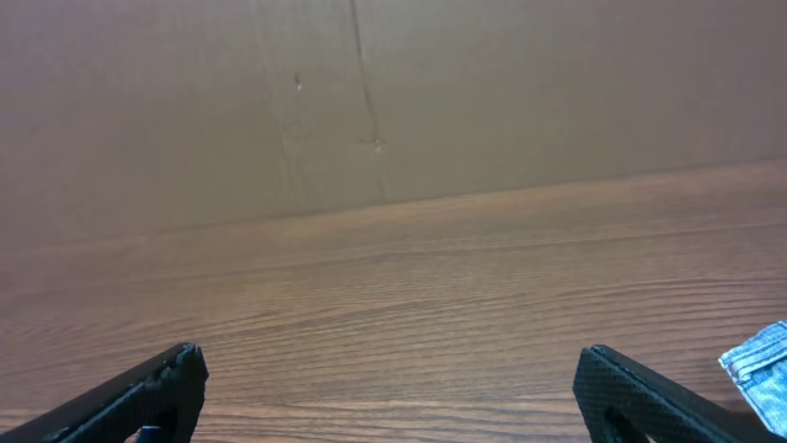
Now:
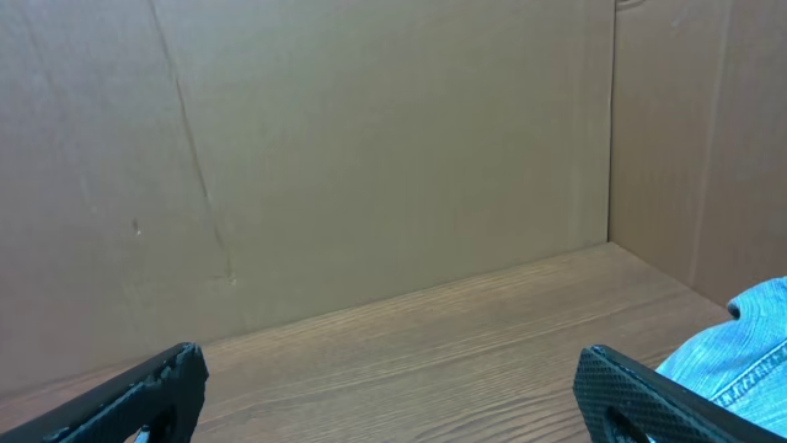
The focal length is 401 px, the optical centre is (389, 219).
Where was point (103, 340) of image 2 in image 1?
[265, 191]
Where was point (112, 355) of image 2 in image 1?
[270, 207]
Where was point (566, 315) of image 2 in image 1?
[786, 212]
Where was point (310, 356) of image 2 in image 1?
[445, 224]
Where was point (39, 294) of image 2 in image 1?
[221, 140]
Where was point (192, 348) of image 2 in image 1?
on the gripper
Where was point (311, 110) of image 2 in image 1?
out of view
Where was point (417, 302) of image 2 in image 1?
[570, 191]
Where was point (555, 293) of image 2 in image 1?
[768, 192]
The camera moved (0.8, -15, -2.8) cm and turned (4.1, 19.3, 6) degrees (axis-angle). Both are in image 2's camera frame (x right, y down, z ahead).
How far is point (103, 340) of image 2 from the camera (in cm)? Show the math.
Match in image 1: (265, 191)
Lens distortion: small
Corrected for the turn = (265, 191) rotated by (-4.1, -19.3, -6) degrees = (92, 241)
Parallax in y = 241 - 340 = -99 px
Pixels from centre = 241 - 219 = 22 px
Depth = (focal length * move down - pixels from centre * move ahead) / parallax = (401 * (-15) - 22 * (-2.8)) / (-99) = (-6015 - (-61.6)) / (-99) = -5953.4 / (-99) = 60.1 cm
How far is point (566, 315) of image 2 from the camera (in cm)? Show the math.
Match in image 1: (786, 212)
Lens distortion: small
Corrected for the turn = (786, 212) rotated by (-4.1, -19.3, -6) degrees = (578, 213)
Parallax in y = 213 - 315 = -102 px
Pixels from centre = 213 - 219 = -6 px
Depth = (focal length * move down - pixels from centre * move ahead) / parallax = (401 * (-15) - (-6) * (-2.8)) / (-102) = (-6015 - 16.8) / (-102) = -6031.8 / (-102) = 59.1 cm
